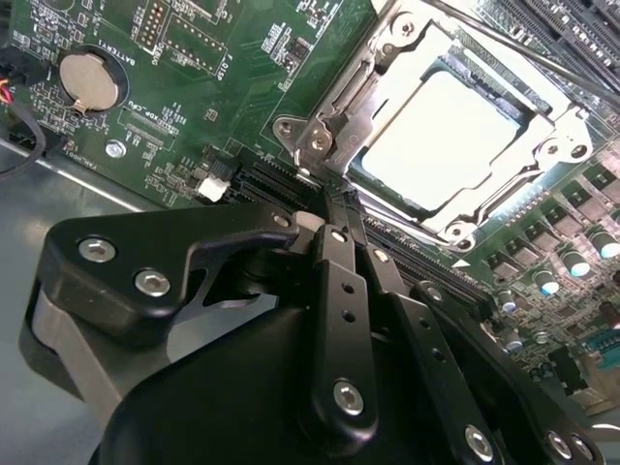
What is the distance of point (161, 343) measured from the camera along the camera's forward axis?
7.2 centimetres

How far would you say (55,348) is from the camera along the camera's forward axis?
7.2 centimetres

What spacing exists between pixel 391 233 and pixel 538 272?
7.3cm

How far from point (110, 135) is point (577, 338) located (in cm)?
25.0

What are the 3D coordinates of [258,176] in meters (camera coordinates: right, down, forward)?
(-0.020, -0.021, 0.152)

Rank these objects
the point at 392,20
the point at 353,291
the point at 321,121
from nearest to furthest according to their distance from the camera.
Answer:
1. the point at 353,291
2. the point at 392,20
3. the point at 321,121

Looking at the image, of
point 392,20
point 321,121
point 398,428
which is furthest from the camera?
point 321,121

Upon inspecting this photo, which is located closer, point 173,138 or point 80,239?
point 80,239

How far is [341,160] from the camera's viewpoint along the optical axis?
0.143 meters

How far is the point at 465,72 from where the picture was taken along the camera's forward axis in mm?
123

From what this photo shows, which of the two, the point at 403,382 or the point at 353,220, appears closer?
the point at 403,382

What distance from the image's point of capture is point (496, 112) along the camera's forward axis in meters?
0.127

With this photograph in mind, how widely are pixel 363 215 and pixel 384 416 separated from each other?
0.104 metres

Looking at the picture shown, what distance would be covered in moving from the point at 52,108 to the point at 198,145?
5.6 centimetres

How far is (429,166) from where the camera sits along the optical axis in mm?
141

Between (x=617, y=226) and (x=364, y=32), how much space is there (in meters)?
0.133

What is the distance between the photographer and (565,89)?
12.8cm

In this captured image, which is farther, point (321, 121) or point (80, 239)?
point (321, 121)

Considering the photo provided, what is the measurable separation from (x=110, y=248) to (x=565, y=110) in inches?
5.77

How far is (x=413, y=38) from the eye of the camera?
117mm

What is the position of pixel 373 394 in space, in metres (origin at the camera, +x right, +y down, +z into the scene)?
(0.011, 0.028, 0.066)

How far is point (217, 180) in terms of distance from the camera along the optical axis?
0.141 metres

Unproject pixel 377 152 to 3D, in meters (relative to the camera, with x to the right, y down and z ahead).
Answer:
(0.025, -0.028, 0.139)
